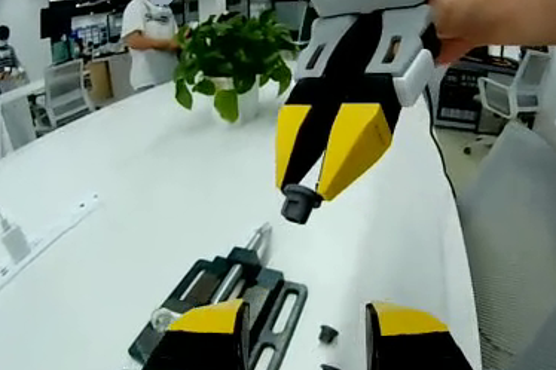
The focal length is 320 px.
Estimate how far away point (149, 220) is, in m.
0.43
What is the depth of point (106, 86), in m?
4.10
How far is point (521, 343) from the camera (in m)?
0.21
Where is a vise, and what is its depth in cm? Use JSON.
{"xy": [246, 257], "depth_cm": 30.9}
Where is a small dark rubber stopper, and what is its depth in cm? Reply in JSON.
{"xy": [295, 205], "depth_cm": 14.2}
